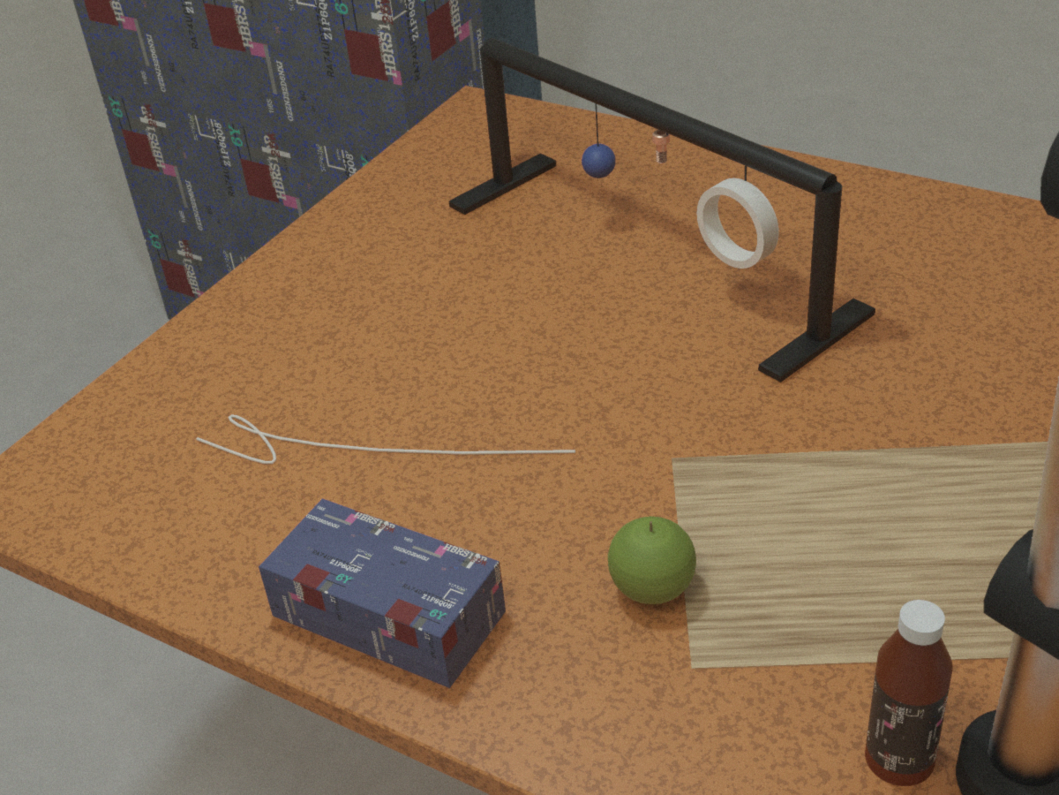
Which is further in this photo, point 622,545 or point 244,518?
point 244,518

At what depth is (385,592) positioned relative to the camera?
112.3 cm

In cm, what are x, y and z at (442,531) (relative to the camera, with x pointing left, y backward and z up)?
(8.1, -126.6, -12.5)

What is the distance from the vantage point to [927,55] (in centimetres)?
381.1

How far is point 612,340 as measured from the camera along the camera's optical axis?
1477 mm

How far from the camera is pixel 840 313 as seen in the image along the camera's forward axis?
146.4 centimetres

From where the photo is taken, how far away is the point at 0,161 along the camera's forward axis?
3733 mm

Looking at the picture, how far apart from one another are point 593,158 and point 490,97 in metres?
0.182

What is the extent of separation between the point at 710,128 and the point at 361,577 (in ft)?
1.990

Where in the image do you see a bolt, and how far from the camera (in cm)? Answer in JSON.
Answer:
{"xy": [661, 145], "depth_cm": 147.3}

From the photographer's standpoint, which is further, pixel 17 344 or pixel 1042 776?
pixel 17 344

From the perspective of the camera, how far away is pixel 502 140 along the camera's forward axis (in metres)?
1.695

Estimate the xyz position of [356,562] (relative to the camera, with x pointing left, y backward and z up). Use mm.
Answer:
(148, -1153, -140)

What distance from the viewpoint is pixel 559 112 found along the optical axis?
1.900m

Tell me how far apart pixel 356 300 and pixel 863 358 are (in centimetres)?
57.8

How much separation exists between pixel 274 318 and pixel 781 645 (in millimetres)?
726

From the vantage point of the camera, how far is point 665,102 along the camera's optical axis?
370.6 centimetres
